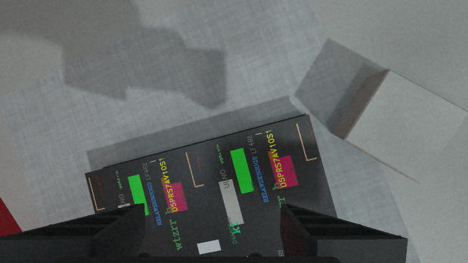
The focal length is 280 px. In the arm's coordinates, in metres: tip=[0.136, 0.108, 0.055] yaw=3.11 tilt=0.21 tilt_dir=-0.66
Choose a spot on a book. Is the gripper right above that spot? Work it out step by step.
Book: pixel (220, 190)
Where the gripper would land: (238, 177)
Gap right in the image: about -0.015 m
Gap up in the image: about -0.010 m
Image right, in the arm's axes = (cos(yaw), sin(yaw)) = (cos(3.11), sin(3.11)) = (-1.000, 0.032)
Image up, in the arm's axes = (-sin(yaw), cos(yaw)) = (-0.032, -1.000)
Move = gap right * image right + gap up * image up = -0.015 * (-1.000, 0.032) + (-0.010) * (-0.032, -1.000) = (0.015, 0.010) m
New position = tip + move = (0.136, 0.108) + (0.015, 0.010) = (0.151, 0.118) m
Length of the move = sqrt(0.015^2 + 0.010^2) = 0.018 m
Lined up (within 0.02 m)? 0.018 < 0.02, so yes
